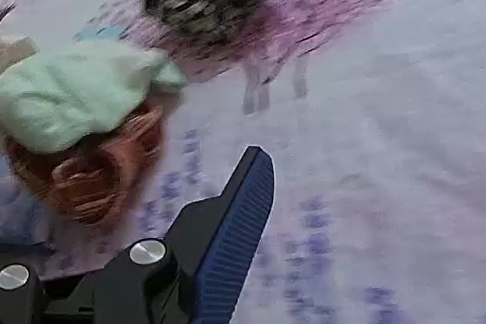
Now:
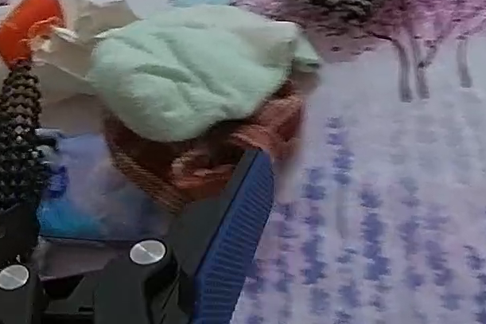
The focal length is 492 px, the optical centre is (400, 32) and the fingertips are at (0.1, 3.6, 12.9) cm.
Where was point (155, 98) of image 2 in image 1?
[37, 118]
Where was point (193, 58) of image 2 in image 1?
[70, 84]
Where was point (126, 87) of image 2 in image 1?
[15, 111]
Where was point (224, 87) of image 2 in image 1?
[93, 107]
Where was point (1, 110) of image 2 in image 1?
out of view
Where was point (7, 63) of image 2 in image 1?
out of view
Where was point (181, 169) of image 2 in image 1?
[60, 175]
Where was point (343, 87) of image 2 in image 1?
[201, 103]
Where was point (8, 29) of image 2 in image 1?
out of view
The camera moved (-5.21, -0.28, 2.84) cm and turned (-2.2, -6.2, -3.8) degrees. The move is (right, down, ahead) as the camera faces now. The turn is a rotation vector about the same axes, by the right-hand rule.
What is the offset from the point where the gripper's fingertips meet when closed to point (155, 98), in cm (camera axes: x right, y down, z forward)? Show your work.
Same point in image 1: (37, 118)
Lens distortion: too large to triangulate
Estimated depth ~ 14.9 cm
Right of the camera ~ -8.2 cm
Down from the camera ~ 2.2 cm
From the fingertips = (right, down, depth) - fingertips = (-8.2, 2.2, 14.9) - (0.1, 3.6, 12.9) = (-8.3, -1.4, 2.0) cm
Between the fingers? no
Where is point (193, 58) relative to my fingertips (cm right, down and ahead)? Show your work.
Same point in image 1: (70, 84)
Lens distortion: too large to triangulate
Estimated depth ~ 17.1 cm
Right of the camera ~ -7.7 cm
Down from the camera ~ 1.0 cm
From the fingertips = (right, down, depth) - fingertips = (-7.7, 1.0, 17.1) - (0.1, 3.6, 12.9) = (-7.8, -2.6, 4.2) cm
Between the fingers? no
